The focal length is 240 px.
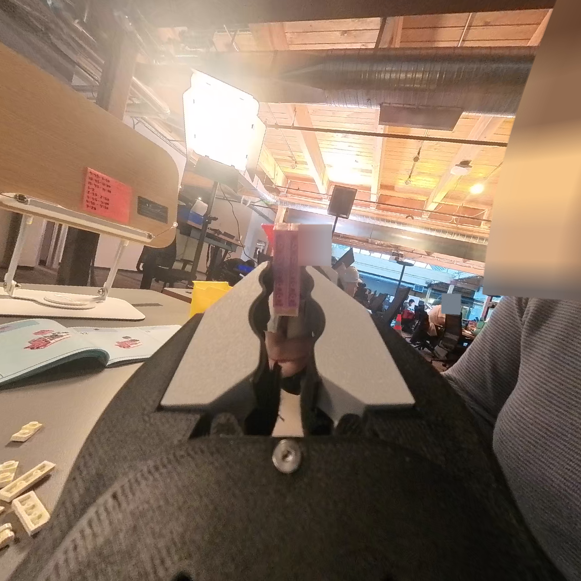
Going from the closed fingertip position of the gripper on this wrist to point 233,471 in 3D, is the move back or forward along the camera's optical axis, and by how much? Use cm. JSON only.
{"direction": "back", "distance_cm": 10.4}

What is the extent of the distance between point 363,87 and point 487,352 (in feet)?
8.584

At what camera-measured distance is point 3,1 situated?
7.902ft

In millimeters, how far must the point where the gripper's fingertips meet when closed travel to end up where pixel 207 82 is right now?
874

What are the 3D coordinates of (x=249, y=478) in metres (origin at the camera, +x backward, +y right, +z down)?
(-0.047, -0.008, 0.036)

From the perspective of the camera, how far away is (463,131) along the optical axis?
3233 mm

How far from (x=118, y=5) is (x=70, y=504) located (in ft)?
11.576

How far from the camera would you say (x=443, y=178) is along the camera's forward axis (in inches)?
164.66

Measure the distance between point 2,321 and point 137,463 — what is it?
45.1 centimetres

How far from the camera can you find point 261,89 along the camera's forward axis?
2.440m

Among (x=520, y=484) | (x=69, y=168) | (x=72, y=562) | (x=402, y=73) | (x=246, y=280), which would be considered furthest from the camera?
(x=402, y=73)

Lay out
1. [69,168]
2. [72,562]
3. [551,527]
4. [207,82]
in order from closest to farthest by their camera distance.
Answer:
[72,562] → [551,527] → [69,168] → [207,82]

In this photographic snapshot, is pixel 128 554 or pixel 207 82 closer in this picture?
pixel 128 554

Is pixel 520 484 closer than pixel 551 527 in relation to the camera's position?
No

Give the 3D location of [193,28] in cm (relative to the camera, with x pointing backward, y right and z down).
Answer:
(-241.7, -96.2, -259.4)

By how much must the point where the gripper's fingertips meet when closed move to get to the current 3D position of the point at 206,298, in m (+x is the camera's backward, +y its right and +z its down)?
(-0.339, -0.169, 0.031)

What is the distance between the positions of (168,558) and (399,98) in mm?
2888

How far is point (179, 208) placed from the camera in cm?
232.7

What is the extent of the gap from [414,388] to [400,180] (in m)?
5.804

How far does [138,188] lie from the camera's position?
20.43 inches

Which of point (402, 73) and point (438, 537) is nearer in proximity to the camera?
point (438, 537)

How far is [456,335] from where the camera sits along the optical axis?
4.071m

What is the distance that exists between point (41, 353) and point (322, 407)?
320 millimetres

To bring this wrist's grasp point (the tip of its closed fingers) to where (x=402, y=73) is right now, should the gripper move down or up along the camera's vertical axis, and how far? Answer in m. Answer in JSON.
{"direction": "up", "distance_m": 1.748}

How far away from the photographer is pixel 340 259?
3.870 feet

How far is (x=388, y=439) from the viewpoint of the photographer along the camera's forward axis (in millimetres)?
57

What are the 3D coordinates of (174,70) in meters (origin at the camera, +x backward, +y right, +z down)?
(-2.659, -1.269, -2.395)
